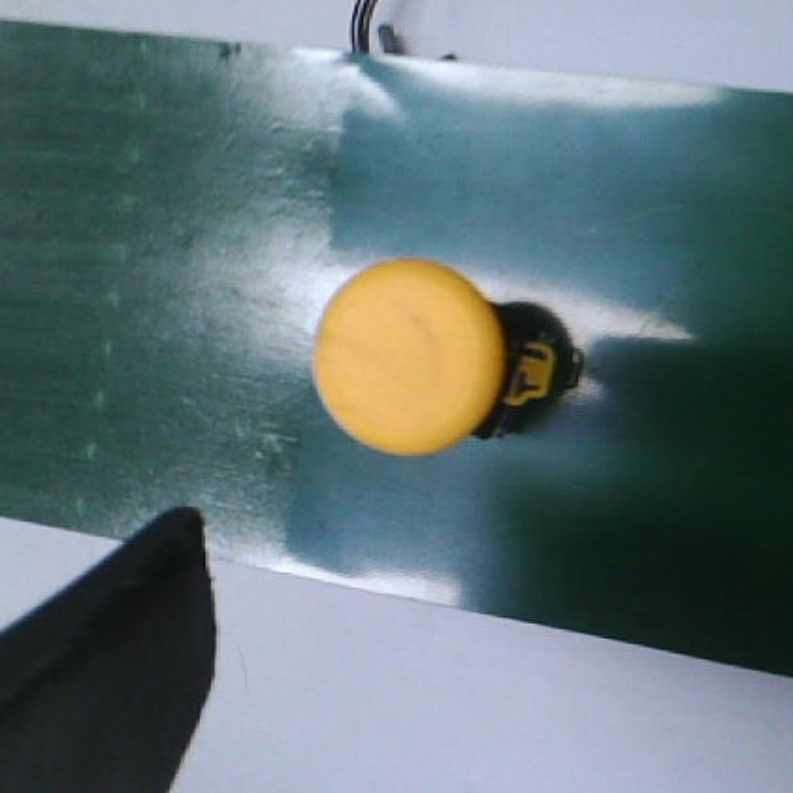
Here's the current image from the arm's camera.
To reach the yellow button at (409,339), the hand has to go left.
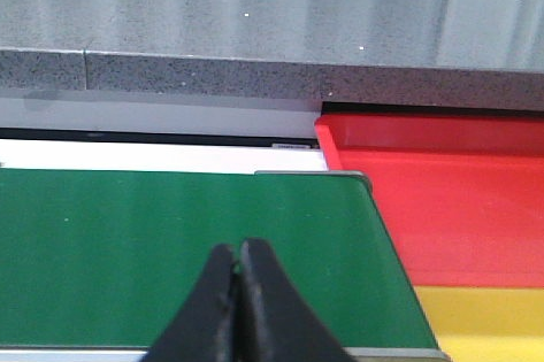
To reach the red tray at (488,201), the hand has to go right.
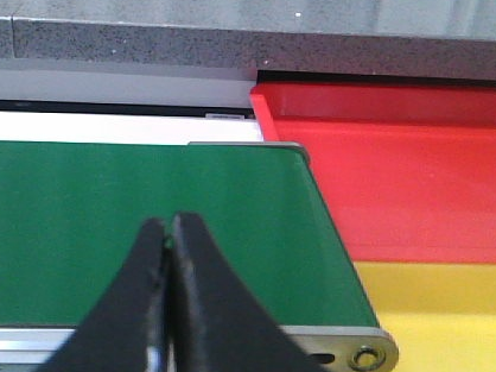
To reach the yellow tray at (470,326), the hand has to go right.
